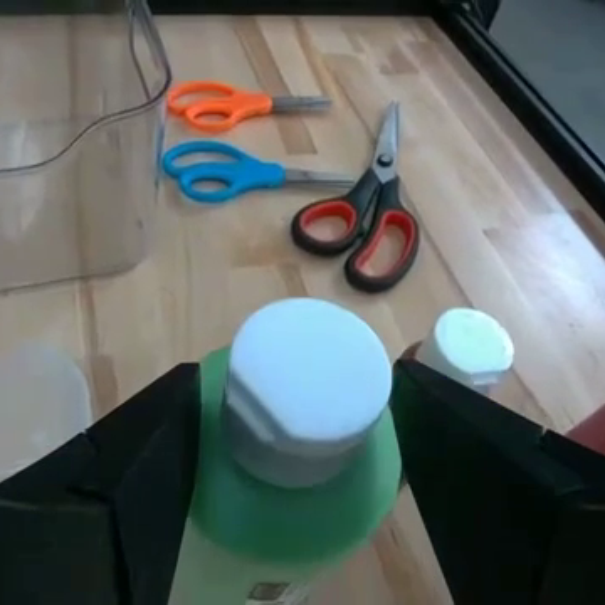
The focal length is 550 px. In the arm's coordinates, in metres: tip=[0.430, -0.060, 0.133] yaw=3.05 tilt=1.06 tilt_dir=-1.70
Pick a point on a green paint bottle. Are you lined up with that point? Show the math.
Green paint bottle: at (299, 494)
Going straight down, the gripper lands at: (309, 394)
Offset right in the picture ≈ -0.002 m
Offset up in the picture ≈ -0.019 m
Picture right, in the arm's axes = (cos(yaw), sin(yaw)) = (cos(3.05), sin(3.05)) = (-0.996, 0.091)
Picture up, in the arm's axes = (-sin(yaw), cos(yaw)) = (-0.091, -0.996)
Move = offset right · picture right + offset up · picture up = -0.002 · (-0.996, 0.091) + (-0.019) · (-0.091, -0.996) = (0.004, 0.019) m
Target = tip + move = (0.430, -0.060) + (0.004, 0.019) = (0.434, -0.041) m
Length of the move = √(0.004² + 0.019²) = 0.019 m
Lined up (within 0.02 m)? 0.019 < 0.02, so yes
